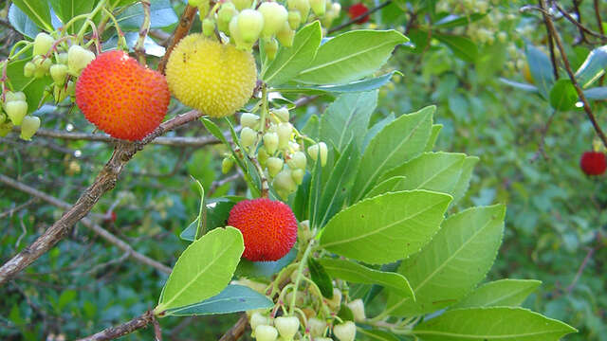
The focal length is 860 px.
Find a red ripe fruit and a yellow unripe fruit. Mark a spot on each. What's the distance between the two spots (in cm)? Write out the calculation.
Red ripe fruit: pixel (122, 96), depth ≈ 19.7 cm
Yellow unripe fruit: pixel (211, 76), depth ≈ 19.9 cm
Offset in the image plane ≈ 2.1 cm
Depth offset = 19.9 - 19.7 = 0.2 cm
Straight-line distance = √(offset in the image plane² + depth offset²) = √(2.1² + 0.2²) = 2.1 cm
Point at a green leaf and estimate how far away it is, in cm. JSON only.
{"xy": [385, 226], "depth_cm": 22.9}
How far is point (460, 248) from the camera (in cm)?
26.3
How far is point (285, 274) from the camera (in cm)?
25.0
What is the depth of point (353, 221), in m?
0.235
